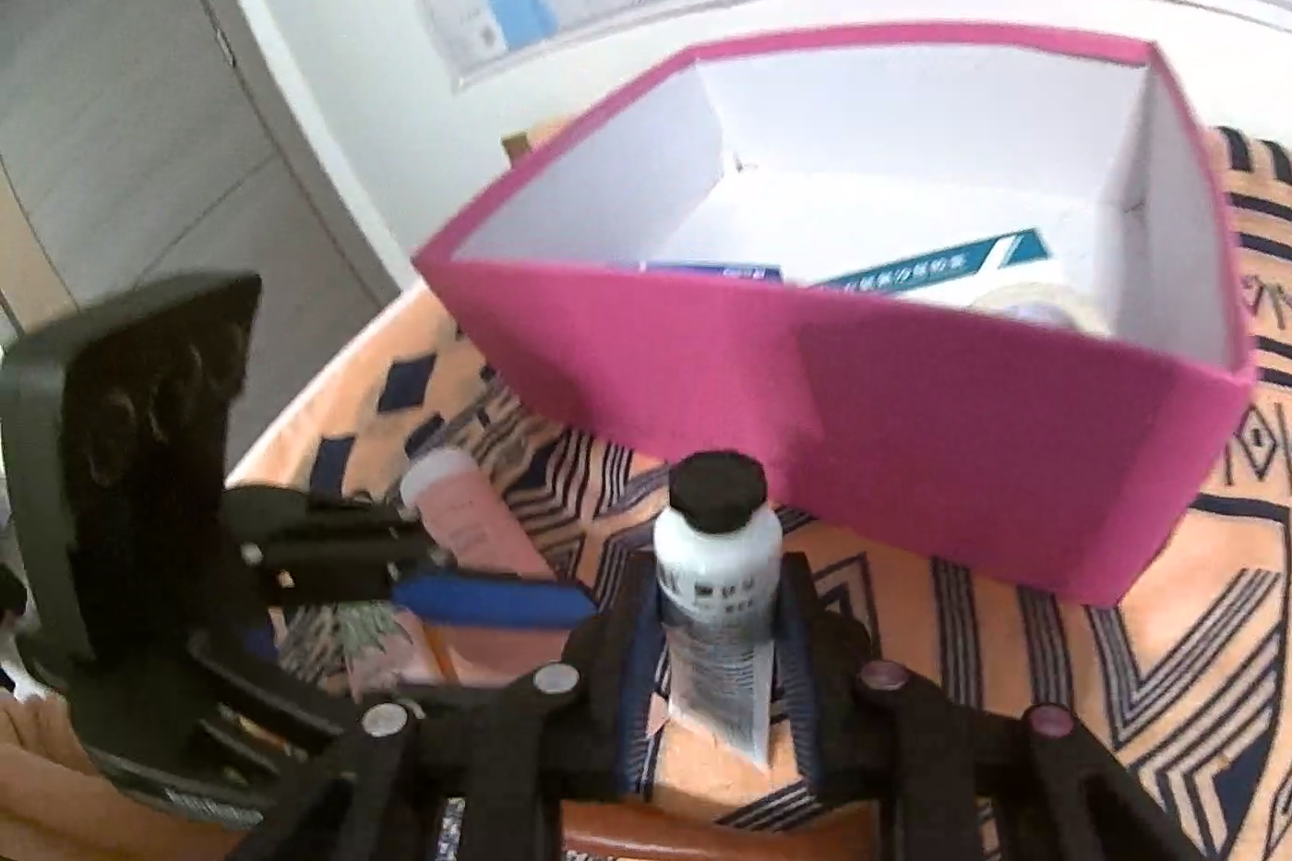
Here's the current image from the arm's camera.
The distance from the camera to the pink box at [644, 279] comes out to 14 cm.
